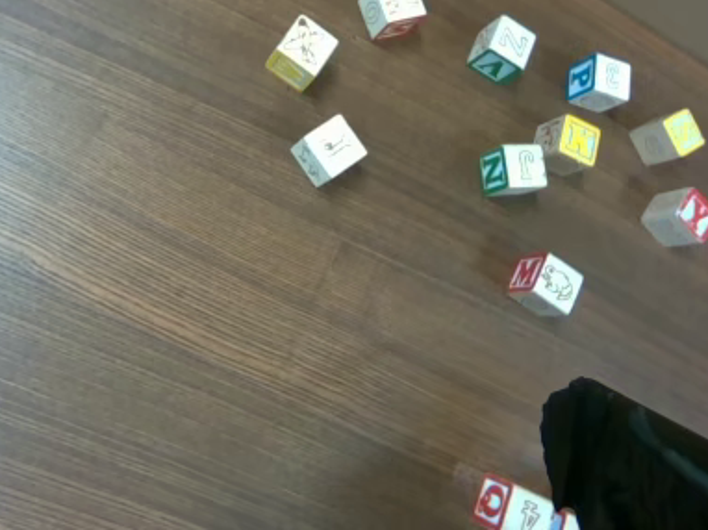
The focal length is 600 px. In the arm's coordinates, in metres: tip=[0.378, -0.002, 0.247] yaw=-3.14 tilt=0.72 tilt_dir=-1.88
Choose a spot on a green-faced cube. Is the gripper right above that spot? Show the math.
Green-faced cube: pixel (505, 41)
Where the gripper would land: (152, 355)
Gap right in the image ~ 0.222 m
Gap up in the image ~ 0.208 m
Image right, in the arm's axes = (cos(yaw), sin(yaw)) = (cos(-3.14), sin(-3.14)) = (-1.000, -0.002)
Image up, in the arm's axes = (-sin(yaw), cos(yaw)) = (0.002, -1.000)
Move = gap right * image right + gap up * image up = 0.222 * (-1.000, -0.002) + 0.208 * (0.002, -1.000) = (-0.222, -0.208) m
Goal = tip + move = (0.378, -0.002) + (-0.222, -0.208) = (0.156, -0.210) m
Length of the move = sqrt((-0.222)**2 + (-0.208)**2) = 0.304 m
Lined up (within 0.02 m)? 0.304 >= 0.02, so no
